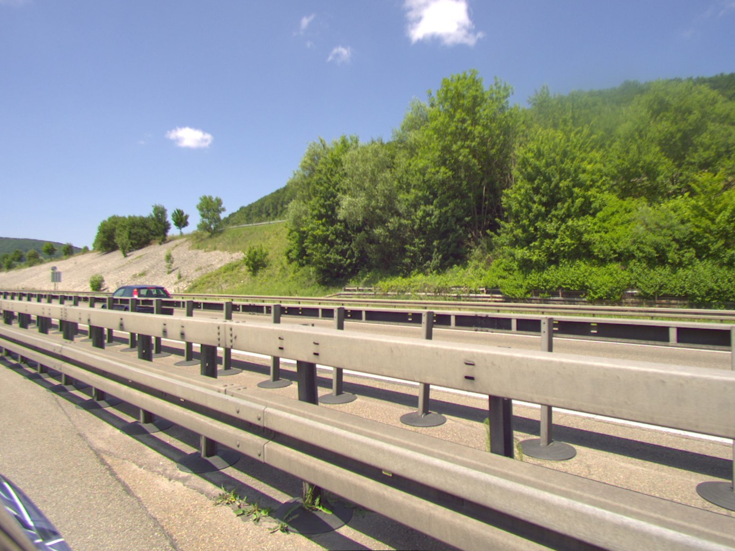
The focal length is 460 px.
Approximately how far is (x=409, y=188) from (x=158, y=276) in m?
43.0

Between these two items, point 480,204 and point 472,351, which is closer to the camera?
point 472,351

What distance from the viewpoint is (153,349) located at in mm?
9290

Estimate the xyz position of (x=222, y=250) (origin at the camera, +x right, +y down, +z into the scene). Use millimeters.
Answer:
(-18697, -3070, 59772)

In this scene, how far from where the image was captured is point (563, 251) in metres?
21.7

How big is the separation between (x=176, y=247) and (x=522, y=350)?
74.1 metres

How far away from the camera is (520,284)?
22.7 meters

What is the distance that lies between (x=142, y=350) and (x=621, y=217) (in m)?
20.4

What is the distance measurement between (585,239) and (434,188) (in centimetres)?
1090

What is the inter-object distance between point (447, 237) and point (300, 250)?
1592 cm

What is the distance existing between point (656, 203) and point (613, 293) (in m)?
7.29

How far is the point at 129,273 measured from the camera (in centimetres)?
6932

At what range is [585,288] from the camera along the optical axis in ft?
67.6

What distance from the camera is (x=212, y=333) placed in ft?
27.0

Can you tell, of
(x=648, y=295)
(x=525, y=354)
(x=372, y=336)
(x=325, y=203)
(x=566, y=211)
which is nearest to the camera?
(x=525, y=354)

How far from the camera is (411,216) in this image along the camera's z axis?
2831 cm

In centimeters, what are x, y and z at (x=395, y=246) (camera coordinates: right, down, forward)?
(177, -177, 2883)

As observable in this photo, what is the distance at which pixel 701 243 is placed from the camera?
711 inches

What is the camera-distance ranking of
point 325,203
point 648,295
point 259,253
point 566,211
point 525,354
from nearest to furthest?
point 525,354, point 648,295, point 566,211, point 325,203, point 259,253

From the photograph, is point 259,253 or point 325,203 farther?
point 259,253

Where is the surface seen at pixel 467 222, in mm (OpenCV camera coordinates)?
(6025, -3104, 27375)

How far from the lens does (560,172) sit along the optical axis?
73.5 feet

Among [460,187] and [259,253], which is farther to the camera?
[259,253]
